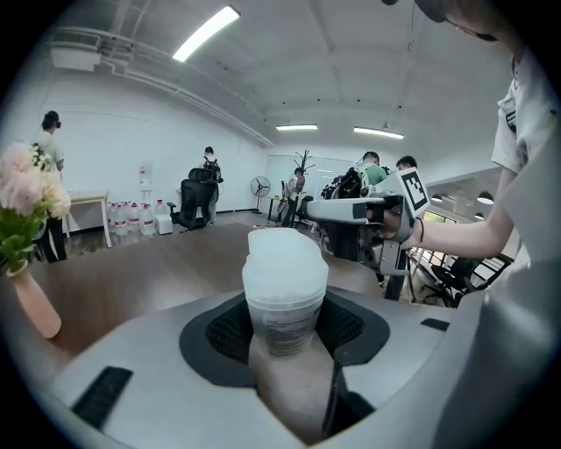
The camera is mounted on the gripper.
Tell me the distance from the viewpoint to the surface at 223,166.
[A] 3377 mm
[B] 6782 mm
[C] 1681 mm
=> A
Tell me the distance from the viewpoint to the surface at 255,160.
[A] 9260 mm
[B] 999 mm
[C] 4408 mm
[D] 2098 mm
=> C
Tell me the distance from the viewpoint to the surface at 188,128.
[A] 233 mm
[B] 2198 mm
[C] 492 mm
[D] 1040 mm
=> B
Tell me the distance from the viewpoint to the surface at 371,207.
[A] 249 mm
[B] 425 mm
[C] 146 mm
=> C
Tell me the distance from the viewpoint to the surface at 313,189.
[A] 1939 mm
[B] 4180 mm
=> B
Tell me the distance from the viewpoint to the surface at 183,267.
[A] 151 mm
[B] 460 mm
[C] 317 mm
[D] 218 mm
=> C
